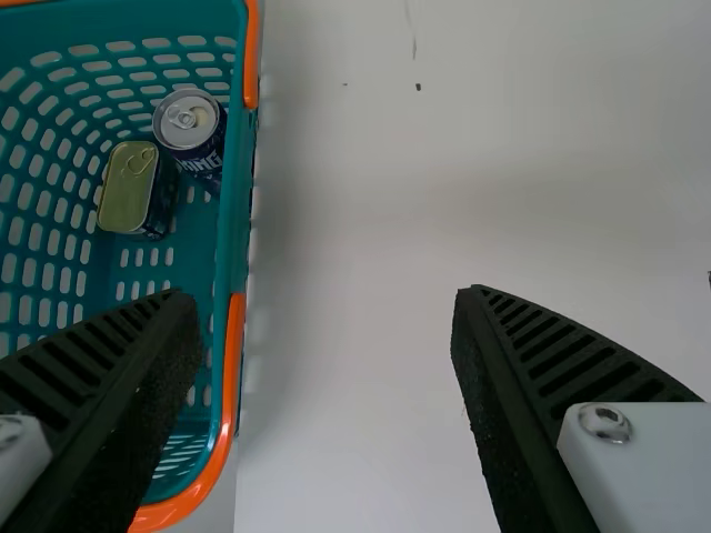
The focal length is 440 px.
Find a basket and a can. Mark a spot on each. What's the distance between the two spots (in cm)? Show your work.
Basket: pixel (87, 66), depth ~ 40.0 cm
Can: pixel (139, 191), depth ~ 44.2 cm
Difference in the image plane ~ 11.5 cm
Depth difference = 44.2 - 40.0 = 4.2 cm
Distance = sqrt(difference in the image plane**2 + depth difference**2) = sqrt(11.5**2 + 4.2**2) = 12.2 cm
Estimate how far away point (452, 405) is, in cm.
28.0
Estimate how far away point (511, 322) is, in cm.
9.9
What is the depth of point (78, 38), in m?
0.37
